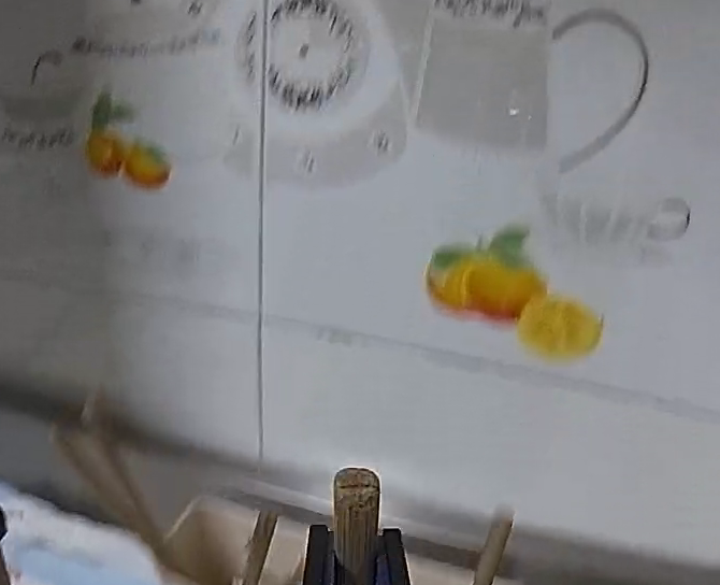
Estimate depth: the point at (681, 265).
12.5 inches

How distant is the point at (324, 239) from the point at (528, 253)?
4.5 inches

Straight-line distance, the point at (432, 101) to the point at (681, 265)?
6.0 inches

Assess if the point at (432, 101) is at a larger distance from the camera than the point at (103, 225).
no

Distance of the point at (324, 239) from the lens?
14.8 inches

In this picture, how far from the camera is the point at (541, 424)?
14.9 inches

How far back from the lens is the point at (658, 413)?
13.8 inches

